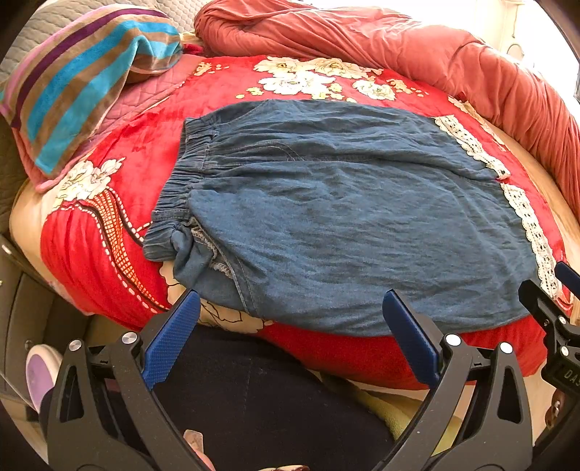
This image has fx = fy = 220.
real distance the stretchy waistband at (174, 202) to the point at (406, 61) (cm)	71.8
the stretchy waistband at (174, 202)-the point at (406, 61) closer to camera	stretchy waistband at (174, 202)
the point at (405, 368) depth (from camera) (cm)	14.3
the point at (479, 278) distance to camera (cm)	15.0
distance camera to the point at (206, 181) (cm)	19.8
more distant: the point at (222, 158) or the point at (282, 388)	point at (222, 158)
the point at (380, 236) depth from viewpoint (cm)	17.8
